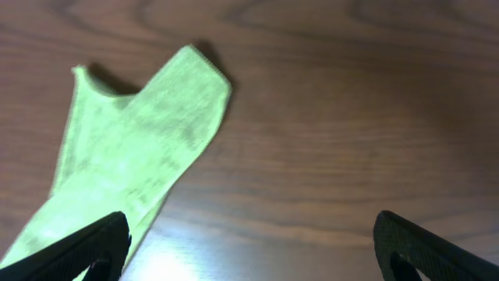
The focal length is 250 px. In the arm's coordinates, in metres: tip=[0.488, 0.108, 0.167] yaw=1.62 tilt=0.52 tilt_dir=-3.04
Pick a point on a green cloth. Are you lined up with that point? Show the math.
Green cloth: at (137, 136)
Where the gripper would land: (253, 187)
Gap right in the image ≈ -0.113 m
Gap up in the image ≈ 0.051 m
Image right, in the arm's axes = (cos(yaw), sin(yaw)) = (cos(1.62), sin(1.62)) = (-0.049, 0.999)
Image up, in the arm's axes = (-sin(yaw), cos(yaw)) = (-0.999, -0.049)
Move = gap right * image right + gap up * image up = -0.113 * (-0.049, 0.999) + 0.051 * (-0.999, -0.049) = (-0.045, -0.115) m
New position = tip + move = (0.488, 0.108) + (-0.045, -0.115) = (0.443, -0.007) m
Distance to move = sqrt((-0.045)^2 + (-0.115)^2) = 0.123 m
Lined up (within 0.02 m)? 0.123 >= 0.02, so no
